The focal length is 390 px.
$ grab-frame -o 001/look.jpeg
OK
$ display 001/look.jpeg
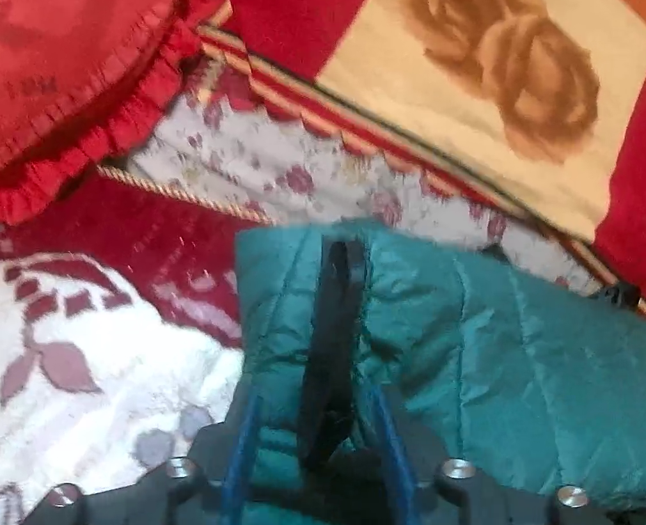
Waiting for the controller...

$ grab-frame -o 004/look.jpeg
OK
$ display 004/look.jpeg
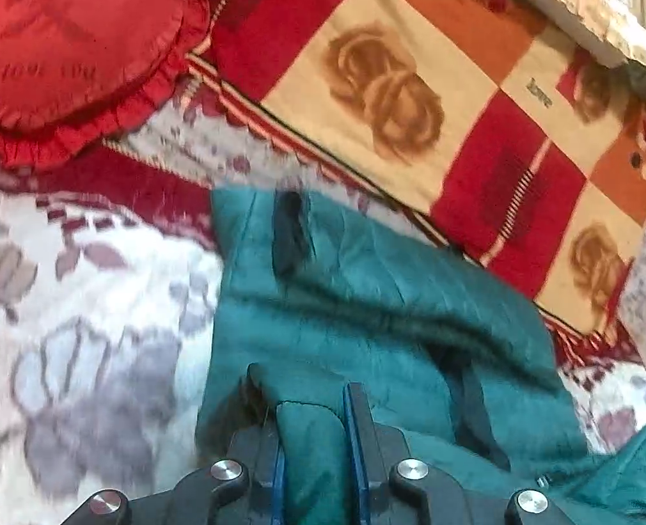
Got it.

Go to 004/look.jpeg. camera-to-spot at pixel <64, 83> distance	33 centimeters
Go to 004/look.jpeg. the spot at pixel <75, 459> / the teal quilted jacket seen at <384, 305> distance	27 centimeters
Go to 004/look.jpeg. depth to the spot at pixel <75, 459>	18 centimeters
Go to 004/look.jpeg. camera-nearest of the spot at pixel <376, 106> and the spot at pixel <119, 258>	the spot at pixel <119, 258>
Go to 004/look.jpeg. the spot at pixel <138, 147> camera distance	46 centimeters
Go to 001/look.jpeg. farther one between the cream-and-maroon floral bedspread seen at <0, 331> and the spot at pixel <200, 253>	the spot at pixel <200, 253>
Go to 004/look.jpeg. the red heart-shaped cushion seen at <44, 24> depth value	28 centimeters
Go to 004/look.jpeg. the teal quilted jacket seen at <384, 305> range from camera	33 centimeters
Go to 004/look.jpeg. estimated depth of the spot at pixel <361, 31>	48 centimeters
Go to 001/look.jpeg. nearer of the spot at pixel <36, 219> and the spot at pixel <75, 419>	the spot at pixel <75, 419>
